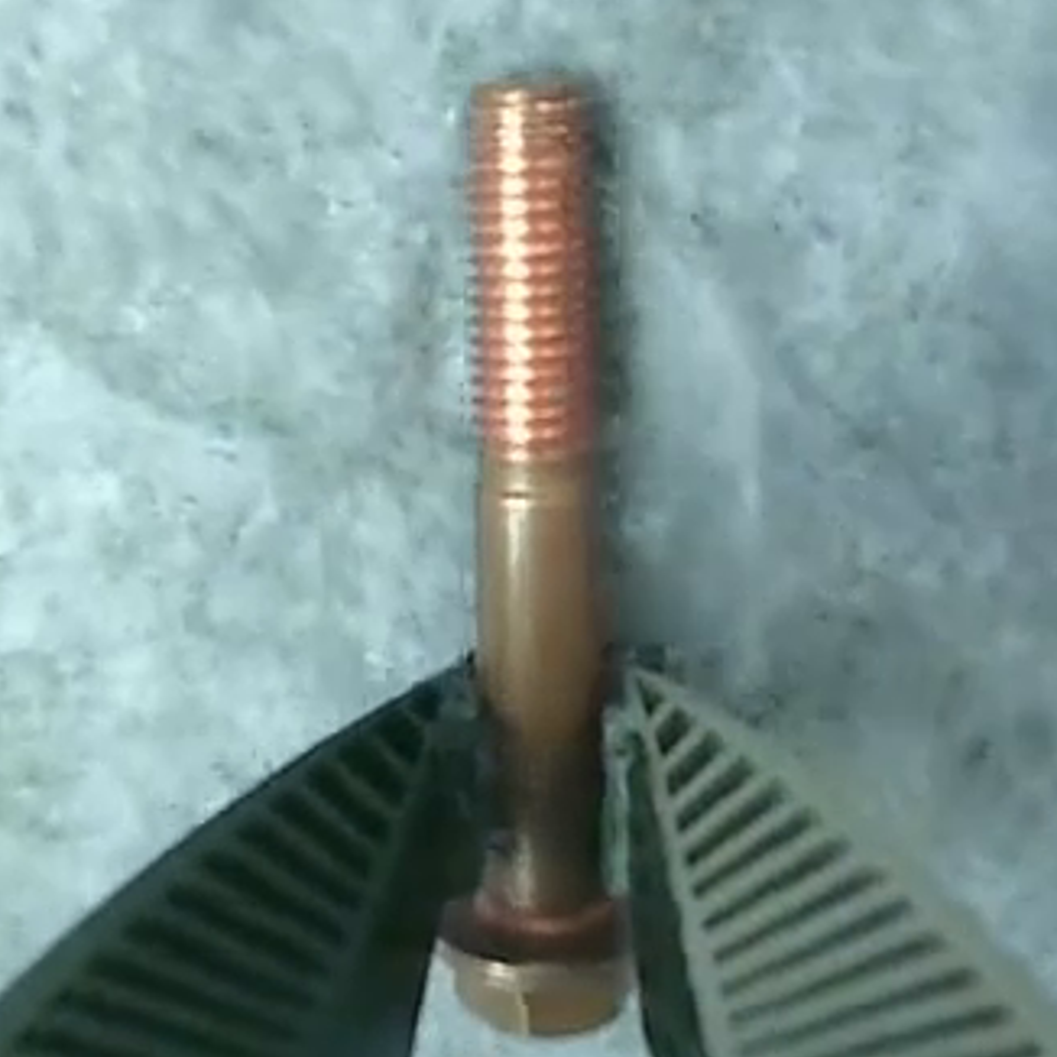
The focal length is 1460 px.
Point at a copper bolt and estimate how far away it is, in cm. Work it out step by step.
Pixel: (536, 938)
Opposite edges: (499, 86), (537, 1032)
Size in pixels = sqrt((537 - 499)**2 + (1032 - 86)**2) = 947 px
Physical size ~ 7.6 cm
Distance from the camera = focal length * physical size / size in pixels = 1460 * 7.6 / 947 = 11.7 cm
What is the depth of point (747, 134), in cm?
10.9
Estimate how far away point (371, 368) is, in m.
0.115
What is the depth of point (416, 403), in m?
0.117
